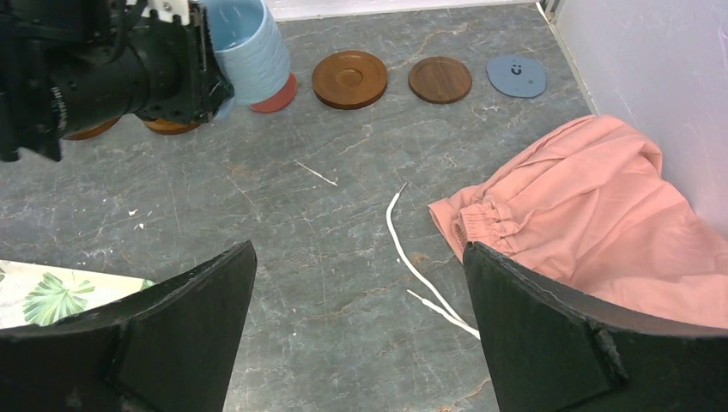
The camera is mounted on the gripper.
**Give your best guess for how wide the brown coaster @ (349, 73) is. (Unit: centimeters)**
~10.7 cm

**Which is the far one, the brown coaster @ (349, 73) or the leaf-print tray @ (46, 292)?**
the brown coaster

**Give the 3D distance separating the light blue cup @ (251, 51) and the leaf-print tray @ (46, 292). (Unit: centimeters)**
~34.5 cm

**Tell me the distance from the viewpoint to the light blue cup @ (251, 51). (Unit: centimeters)**
~36.8 cm

